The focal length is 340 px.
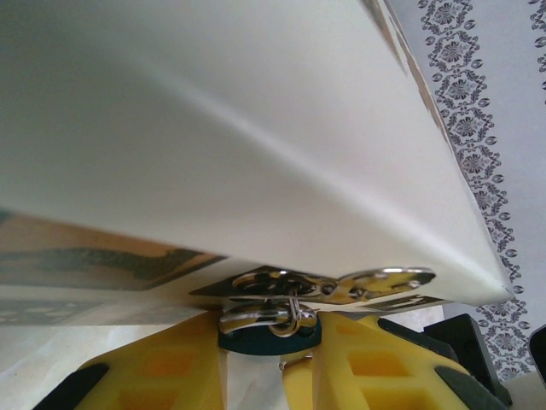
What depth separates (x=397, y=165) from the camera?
0.063 metres

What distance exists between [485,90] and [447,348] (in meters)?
0.503

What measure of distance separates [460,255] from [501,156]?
541 millimetres

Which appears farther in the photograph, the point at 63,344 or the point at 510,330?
the point at 510,330

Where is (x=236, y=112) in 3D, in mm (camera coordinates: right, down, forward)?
(-4, -11, 39)

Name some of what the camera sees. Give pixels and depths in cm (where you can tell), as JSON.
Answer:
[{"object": "padlock", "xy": [267, 336], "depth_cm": 8.3}, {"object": "silvery hasp", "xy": [341, 286]}]

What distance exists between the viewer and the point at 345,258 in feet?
0.215

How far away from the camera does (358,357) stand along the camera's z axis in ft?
0.231

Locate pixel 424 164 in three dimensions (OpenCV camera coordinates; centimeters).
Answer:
(3.4, -0.9, 7.3)

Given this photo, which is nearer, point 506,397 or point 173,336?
point 173,336

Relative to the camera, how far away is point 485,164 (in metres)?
0.520

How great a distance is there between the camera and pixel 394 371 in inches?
2.74

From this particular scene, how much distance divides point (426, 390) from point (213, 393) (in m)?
0.040

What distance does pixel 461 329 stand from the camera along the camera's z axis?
159mm

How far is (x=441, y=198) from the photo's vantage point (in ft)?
0.246

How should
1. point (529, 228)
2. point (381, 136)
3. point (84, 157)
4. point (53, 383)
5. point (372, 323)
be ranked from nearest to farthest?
1. point (84, 157)
2. point (381, 136)
3. point (53, 383)
4. point (372, 323)
5. point (529, 228)

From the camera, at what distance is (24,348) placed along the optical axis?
0.346ft

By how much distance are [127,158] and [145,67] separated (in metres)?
0.011
